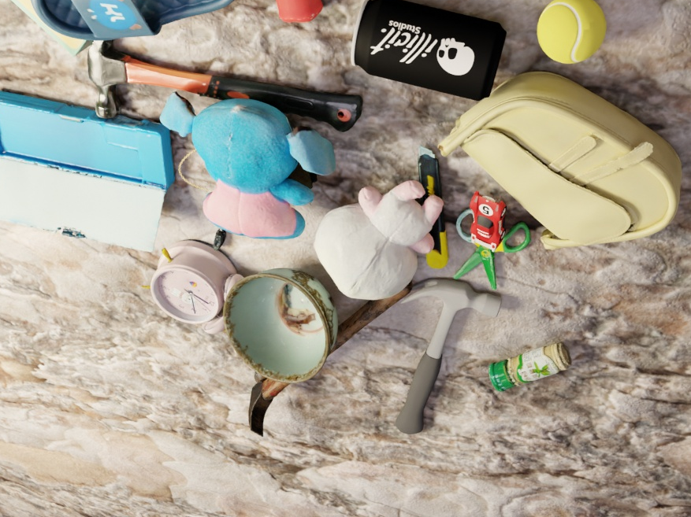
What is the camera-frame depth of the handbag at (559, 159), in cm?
78.1
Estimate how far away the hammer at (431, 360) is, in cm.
103.3
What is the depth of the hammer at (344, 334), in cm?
101.7
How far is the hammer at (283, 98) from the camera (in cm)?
85.1
